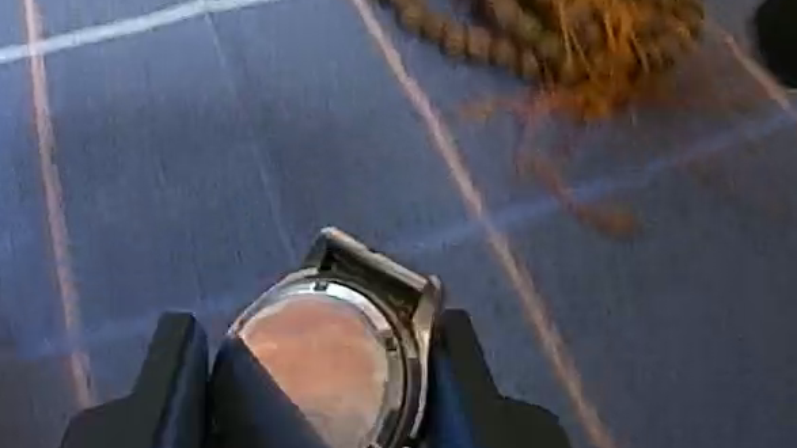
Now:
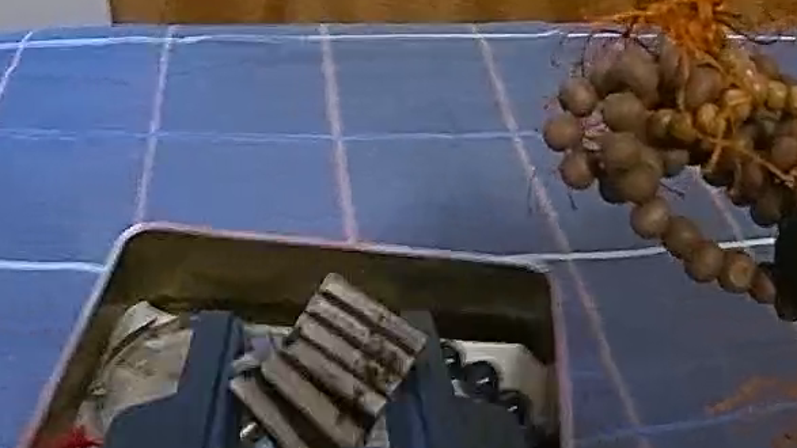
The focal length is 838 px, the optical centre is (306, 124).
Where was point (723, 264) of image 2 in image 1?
moved
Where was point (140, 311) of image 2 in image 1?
out of view
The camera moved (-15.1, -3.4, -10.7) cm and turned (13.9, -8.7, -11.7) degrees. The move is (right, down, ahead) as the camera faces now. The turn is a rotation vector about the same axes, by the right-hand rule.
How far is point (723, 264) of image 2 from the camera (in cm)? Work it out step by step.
Match in image 1: it moved, so can't triangulate
Estimated depth ≈ 13.6 cm
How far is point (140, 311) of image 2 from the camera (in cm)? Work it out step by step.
Match in image 1: out of view, so can't triangulate
Estimated depth ≈ 29.8 cm
